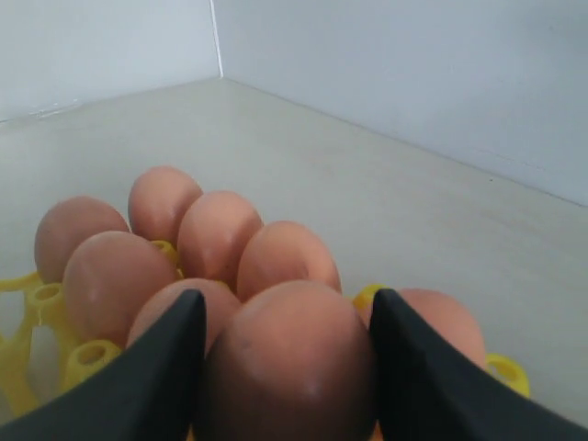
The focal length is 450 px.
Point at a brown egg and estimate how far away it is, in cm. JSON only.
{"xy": [290, 369], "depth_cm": 9.2}
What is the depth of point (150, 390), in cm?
7.3
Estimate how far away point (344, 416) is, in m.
0.093
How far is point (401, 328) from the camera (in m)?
0.096
